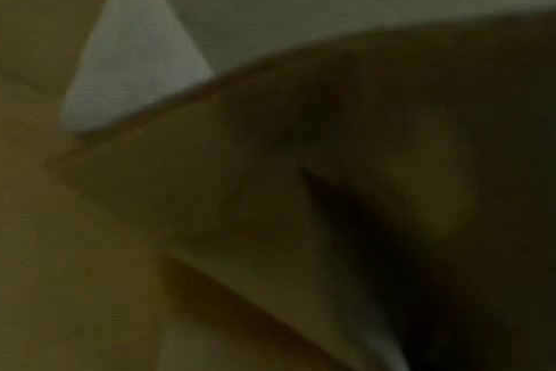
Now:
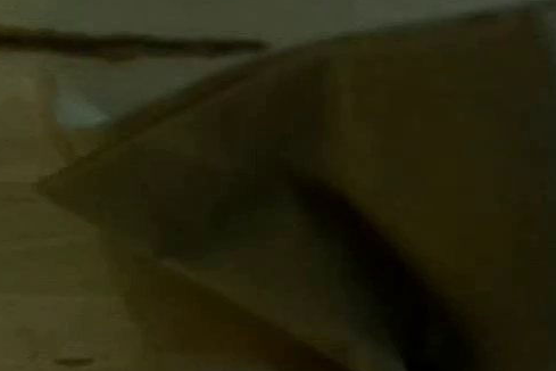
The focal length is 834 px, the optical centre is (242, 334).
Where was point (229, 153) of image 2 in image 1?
moved
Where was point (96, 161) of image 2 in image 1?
moved
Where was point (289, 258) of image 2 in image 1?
moved
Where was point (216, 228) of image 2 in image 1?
moved
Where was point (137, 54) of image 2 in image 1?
out of view
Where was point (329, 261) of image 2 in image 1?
moved
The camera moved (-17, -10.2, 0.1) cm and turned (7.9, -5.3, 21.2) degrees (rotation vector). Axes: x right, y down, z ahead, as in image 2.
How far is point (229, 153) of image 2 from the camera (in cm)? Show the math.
Match in image 1: it moved, so can't triangulate
Estimated depth ≈ 15.4 cm
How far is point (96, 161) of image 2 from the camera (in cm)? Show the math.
Match in image 1: it moved, so can't triangulate
Estimated depth ≈ 16.4 cm
